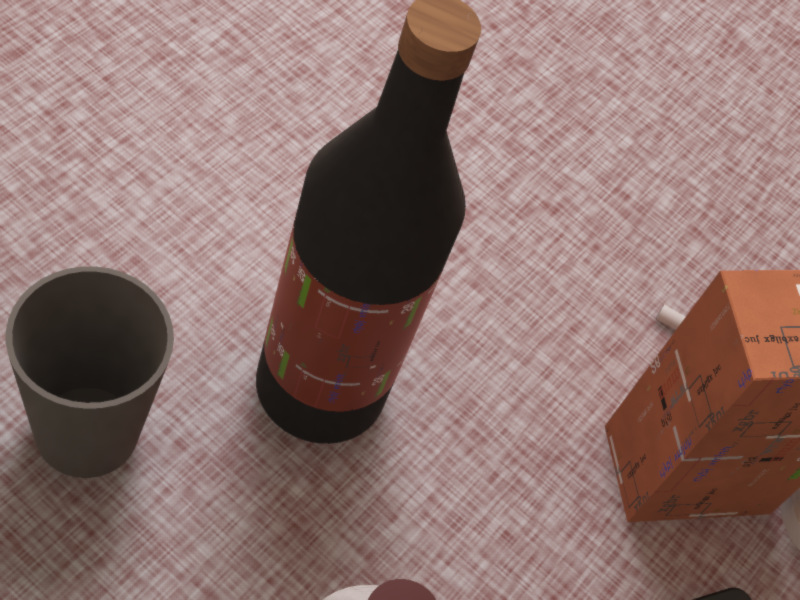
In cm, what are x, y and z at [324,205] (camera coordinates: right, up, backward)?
(-3.4, 4.2, -61.1)

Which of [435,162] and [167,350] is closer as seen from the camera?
[435,162]

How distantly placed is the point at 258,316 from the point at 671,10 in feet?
1.376

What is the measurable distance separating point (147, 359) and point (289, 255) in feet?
0.328

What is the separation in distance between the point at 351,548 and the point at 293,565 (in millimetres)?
33

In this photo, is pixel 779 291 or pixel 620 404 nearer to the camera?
pixel 779 291

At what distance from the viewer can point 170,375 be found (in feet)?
2.522

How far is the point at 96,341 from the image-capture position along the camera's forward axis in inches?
28.25

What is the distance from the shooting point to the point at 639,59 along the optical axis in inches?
38.56

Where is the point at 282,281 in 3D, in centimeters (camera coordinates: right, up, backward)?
(-5.9, 0.9, -68.4)

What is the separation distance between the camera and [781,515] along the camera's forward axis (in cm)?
80.4

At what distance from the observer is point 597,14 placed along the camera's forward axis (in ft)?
3.264

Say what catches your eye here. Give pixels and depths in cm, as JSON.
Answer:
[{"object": "box", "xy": [717, 407], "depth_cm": 67.3}]

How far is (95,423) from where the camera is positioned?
0.653 metres

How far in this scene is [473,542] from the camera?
75.4cm

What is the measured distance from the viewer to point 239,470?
0.747 meters

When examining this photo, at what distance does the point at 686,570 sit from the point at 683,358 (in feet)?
0.455

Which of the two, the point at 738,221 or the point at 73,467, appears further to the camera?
the point at 738,221
